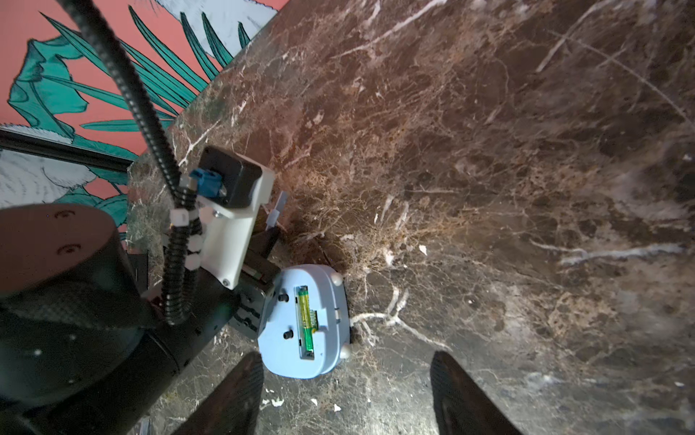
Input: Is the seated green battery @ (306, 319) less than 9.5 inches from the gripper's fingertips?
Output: Yes.
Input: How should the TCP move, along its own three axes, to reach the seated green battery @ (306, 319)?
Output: Left by 1.3 inches, then down by 2.8 inches, then forward by 3.5 inches.
